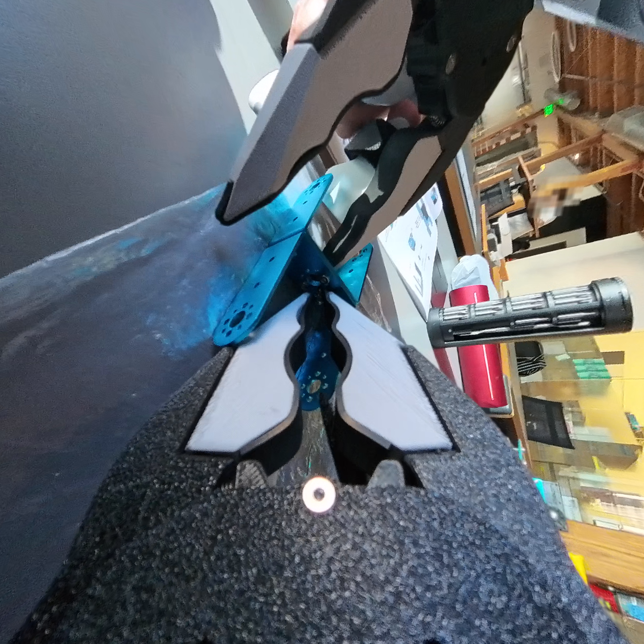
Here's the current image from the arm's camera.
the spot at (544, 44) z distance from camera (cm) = 482.5
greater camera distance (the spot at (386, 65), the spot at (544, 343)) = spot at (544, 343)
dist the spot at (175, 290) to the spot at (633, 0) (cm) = 18.4
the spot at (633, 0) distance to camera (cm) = 8.9
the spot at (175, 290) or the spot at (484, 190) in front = spot at (175, 290)
